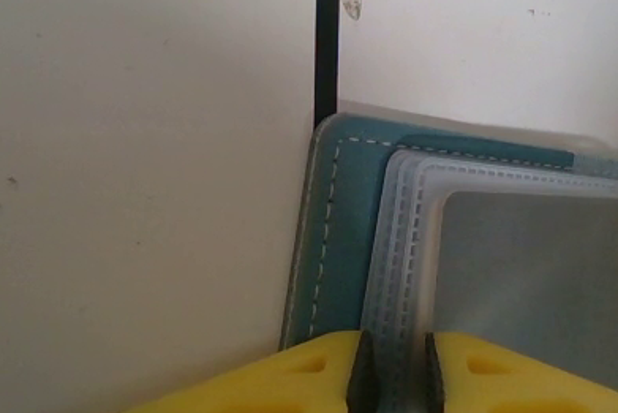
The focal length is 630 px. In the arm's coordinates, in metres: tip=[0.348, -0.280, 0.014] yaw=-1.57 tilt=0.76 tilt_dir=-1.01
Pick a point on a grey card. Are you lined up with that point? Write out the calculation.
Grey card: pixel (533, 265)
Where the gripper would land if lowered straight down: (396, 361)
Offset right in the picture: about 0.032 m
Offset up in the picture: about 0.009 m
Picture right, in the arm's axes = (cos(yaw), sin(yaw)) = (cos(-1.57), sin(-1.57)) = (0.001, -1.000)
Picture up, in the arm's axes = (-sin(yaw), cos(yaw)) = (1.000, 0.001)
Move = offset right * picture right + offset up * picture up = 0.032 * (0.001, -1.000) + 0.009 * (1.000, 0.001) = (0.009, -0.032) m
New position = tip + move = (0.348, -0.280) + (0.009, -0.032) = (0.357, -0.312) m
Distance to move = sqrt(0.009^2 + (-0.032)^2) = 0.033 m
Lined up (within 0.02 m)? 0.033 >= 0.02, so no
